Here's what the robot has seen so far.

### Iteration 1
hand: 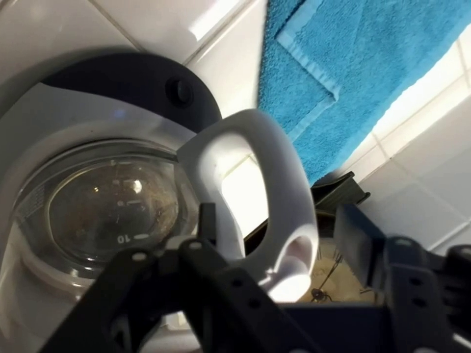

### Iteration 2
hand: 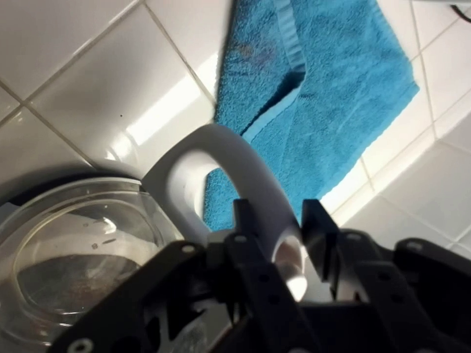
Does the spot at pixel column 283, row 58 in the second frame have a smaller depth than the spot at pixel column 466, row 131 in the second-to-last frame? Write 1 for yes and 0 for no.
1

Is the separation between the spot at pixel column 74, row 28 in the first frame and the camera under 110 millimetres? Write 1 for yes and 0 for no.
0

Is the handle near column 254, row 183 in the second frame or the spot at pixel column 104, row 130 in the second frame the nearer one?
handle near column 254, row 183 in the second frame

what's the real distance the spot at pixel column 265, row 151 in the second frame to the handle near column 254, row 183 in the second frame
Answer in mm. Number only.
183

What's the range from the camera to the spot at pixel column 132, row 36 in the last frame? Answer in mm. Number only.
258

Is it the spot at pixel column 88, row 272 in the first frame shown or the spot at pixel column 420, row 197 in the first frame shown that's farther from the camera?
spot at pixel column 420, row 197 in the first frame shown

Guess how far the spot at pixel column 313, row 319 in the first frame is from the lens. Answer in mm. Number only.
92

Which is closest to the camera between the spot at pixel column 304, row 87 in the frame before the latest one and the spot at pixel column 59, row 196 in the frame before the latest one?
spot at pixel column 59, row 196 in the frame before the latest one

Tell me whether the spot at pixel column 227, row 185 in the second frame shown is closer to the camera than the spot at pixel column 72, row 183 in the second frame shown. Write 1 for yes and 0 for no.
0

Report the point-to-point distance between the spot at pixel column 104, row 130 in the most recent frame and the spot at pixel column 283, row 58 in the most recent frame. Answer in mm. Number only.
163

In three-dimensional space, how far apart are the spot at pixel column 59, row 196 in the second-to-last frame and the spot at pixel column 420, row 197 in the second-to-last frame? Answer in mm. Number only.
349

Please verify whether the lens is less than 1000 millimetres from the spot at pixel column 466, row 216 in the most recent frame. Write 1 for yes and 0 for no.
1

